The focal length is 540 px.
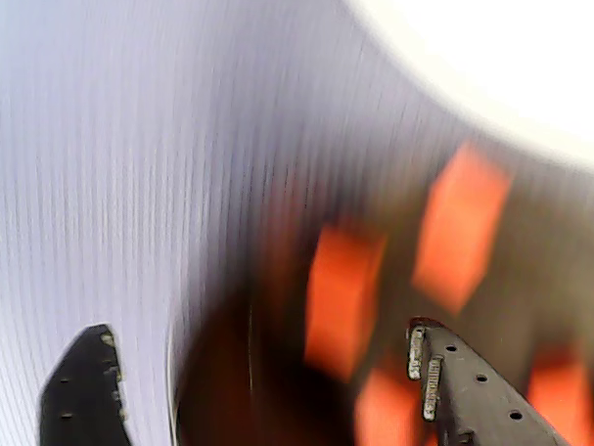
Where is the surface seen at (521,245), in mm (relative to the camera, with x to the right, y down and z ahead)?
(91, 9, 205)

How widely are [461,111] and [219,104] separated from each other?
0.095 m

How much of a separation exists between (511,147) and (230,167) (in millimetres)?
115

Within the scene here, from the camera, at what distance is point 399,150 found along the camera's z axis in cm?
21.4

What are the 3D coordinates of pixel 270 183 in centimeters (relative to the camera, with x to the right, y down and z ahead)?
(-1.1, -1.7, 22.5)

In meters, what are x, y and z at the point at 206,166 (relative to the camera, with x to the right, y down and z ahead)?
(-0.038, -0.023, 0.220)

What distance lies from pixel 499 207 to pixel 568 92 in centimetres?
5.7

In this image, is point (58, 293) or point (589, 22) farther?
point (58, 293)

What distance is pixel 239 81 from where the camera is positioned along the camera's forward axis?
206 millimetres

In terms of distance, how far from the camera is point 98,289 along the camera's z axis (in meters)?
0.243

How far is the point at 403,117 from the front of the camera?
0.683 ft

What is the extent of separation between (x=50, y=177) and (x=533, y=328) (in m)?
0.230

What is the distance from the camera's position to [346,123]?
0.702 ft

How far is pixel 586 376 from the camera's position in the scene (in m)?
0.202

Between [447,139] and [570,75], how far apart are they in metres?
0.058

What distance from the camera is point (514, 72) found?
0.180 meters

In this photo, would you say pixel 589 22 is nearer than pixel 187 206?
Yes

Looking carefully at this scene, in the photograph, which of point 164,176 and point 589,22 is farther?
point 164,176

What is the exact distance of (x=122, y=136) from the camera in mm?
215

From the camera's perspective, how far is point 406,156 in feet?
0.701
